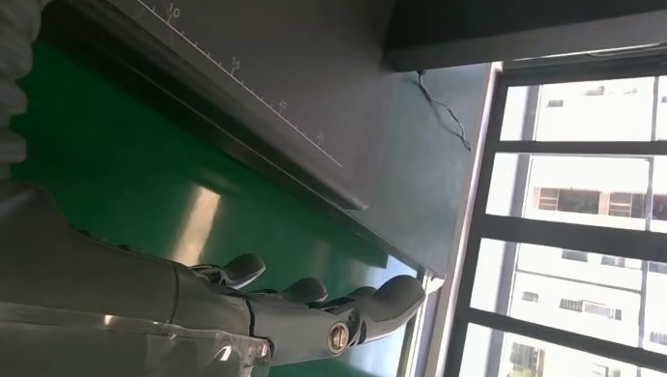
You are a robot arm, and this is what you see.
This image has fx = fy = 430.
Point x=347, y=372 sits 55.8 centimetres from the camera.
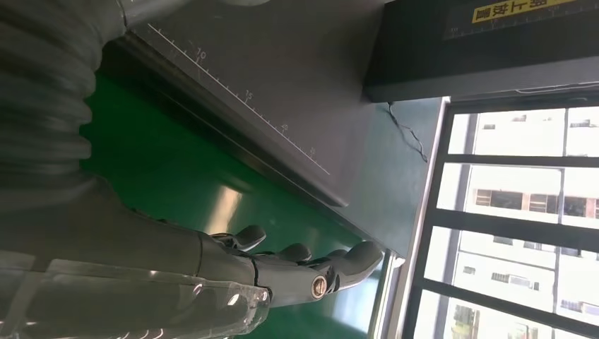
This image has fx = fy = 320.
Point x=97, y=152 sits 23.1 centimetres from the camera.
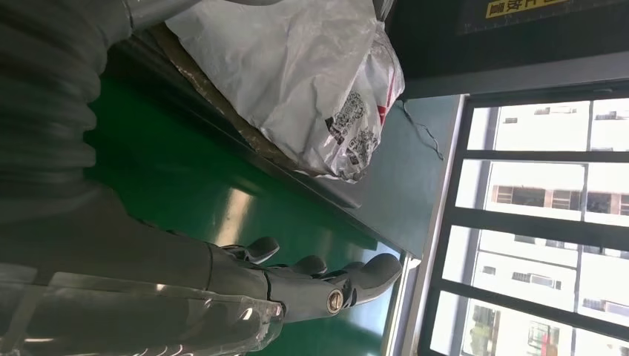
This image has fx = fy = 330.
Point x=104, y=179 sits 24.1 centimetres from the camera.
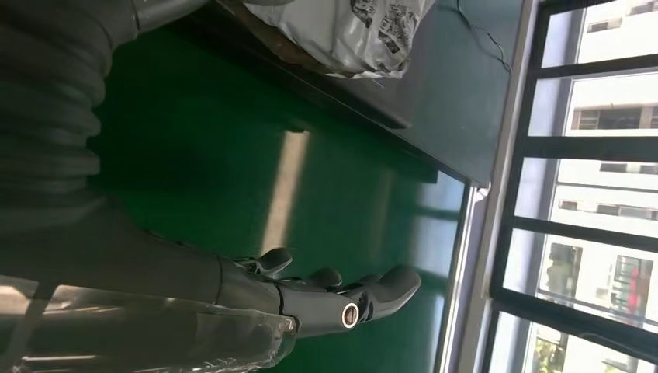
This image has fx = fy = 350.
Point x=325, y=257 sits 39.5 centimetres from the camera.
